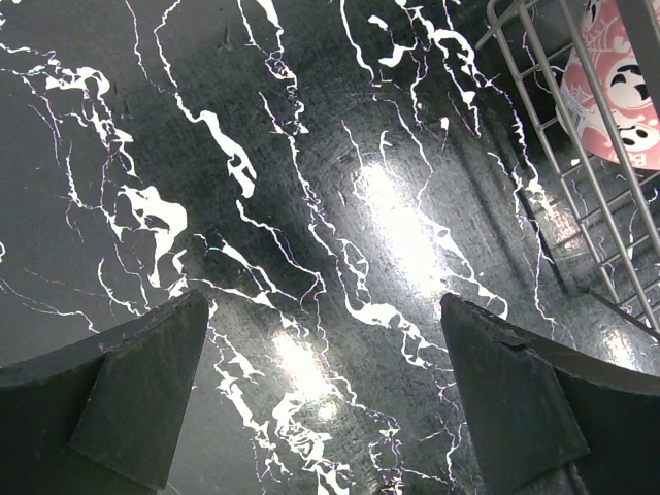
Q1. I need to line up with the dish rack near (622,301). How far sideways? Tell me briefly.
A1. It comes to 199 mm right.

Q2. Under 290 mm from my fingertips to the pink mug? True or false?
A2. true

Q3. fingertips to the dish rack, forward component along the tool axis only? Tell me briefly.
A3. The dish rack: 69 mm.

